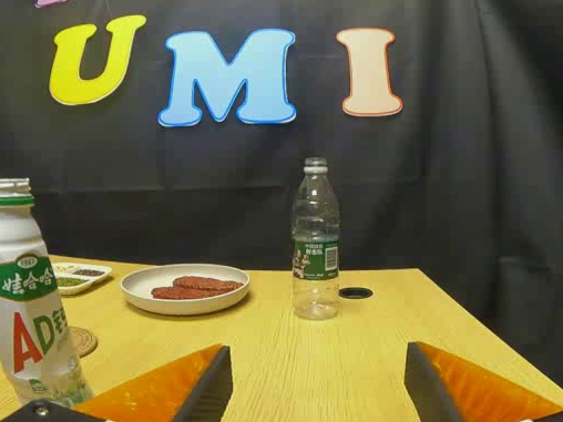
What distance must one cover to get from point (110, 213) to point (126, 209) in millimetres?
57

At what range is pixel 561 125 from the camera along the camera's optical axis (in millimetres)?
554

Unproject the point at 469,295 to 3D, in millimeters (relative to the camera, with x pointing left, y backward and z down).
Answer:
(-470, -811, 249)

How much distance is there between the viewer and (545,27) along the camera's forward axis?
51.7cm

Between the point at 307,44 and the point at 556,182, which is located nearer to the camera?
the point at 556,182

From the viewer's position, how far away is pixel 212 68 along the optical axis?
2.955 feet

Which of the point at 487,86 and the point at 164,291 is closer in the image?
the point at 164,291

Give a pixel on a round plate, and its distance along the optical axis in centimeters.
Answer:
[185,289], 53.6 centimeters

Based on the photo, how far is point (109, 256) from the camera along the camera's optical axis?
952 mm

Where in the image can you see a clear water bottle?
[316, 238]

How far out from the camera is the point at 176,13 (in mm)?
901

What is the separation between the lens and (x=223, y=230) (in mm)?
926

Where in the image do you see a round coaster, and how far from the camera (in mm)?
[84,339], 349 mm

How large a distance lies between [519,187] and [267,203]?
60.4 centimetres

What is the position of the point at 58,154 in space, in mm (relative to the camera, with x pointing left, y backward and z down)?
(688, -949, -192)

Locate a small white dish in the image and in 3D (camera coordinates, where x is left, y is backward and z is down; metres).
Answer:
(81, 273), at (0.391, -0.622, 0.136)

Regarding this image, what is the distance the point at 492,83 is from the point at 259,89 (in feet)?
1.962

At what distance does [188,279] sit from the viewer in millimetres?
591

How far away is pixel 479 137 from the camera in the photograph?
793mm

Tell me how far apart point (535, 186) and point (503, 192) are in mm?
102

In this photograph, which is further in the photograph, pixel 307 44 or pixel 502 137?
pixel 307 44
